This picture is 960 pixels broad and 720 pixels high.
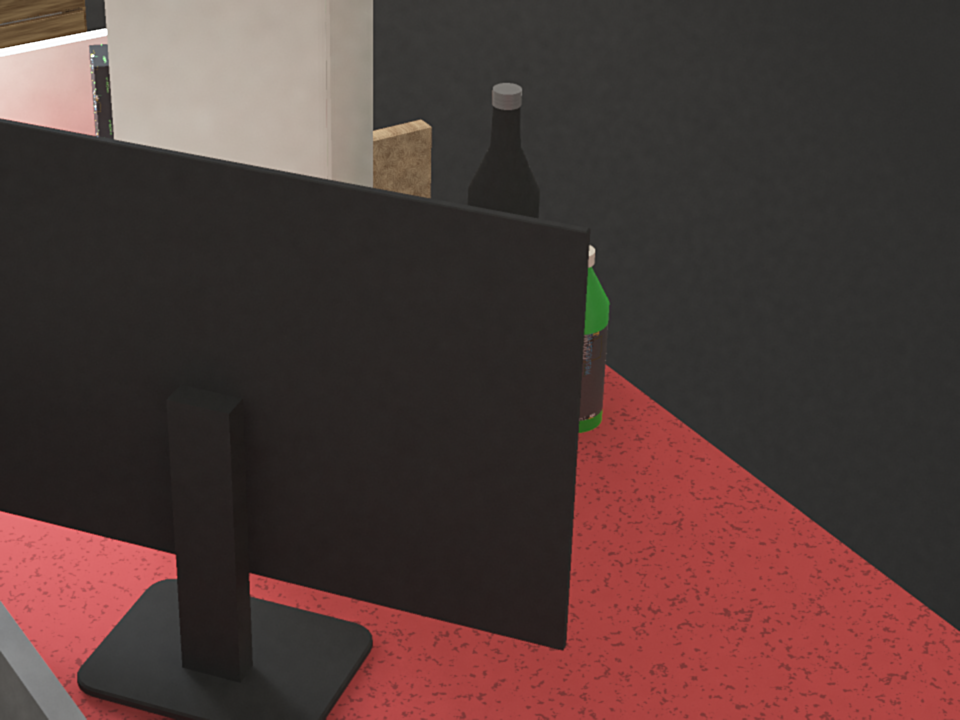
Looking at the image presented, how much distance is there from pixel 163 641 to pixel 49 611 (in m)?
0.12

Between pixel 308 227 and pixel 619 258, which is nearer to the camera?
pixel 308 227

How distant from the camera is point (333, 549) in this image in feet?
5.65

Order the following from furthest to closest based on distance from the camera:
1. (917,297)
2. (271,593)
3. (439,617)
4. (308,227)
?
(917,297)
(271,593)
(439,617)
(308,227)

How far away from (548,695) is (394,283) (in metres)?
0.43

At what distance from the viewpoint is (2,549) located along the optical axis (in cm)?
196.9

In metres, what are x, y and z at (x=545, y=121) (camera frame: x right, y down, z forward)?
(0.147, -0.536, 4.741)

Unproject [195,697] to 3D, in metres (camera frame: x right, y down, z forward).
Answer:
(-0.240, 0.284, 1.777)

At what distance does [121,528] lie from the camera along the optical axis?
5.888 ft

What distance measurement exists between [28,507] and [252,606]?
218 mm

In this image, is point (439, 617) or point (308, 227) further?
point (439, 617)

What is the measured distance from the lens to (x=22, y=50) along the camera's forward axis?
2633mm

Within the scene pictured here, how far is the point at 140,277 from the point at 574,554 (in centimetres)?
54.3

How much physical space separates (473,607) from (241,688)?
0.23 m

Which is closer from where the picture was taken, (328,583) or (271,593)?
(328,583)

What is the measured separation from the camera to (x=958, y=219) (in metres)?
4.37

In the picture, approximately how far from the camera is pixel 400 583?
5.625ft

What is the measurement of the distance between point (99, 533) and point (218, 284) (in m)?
0.30

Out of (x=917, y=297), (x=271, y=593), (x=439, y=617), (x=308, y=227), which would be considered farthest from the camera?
(x=917, y=297)

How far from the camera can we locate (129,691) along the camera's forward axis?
178.2 cm

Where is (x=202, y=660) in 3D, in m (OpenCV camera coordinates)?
(-0.236, 0.256, 1.798)

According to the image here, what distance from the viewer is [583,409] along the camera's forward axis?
7.067 ft

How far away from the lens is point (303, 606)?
1905 mm
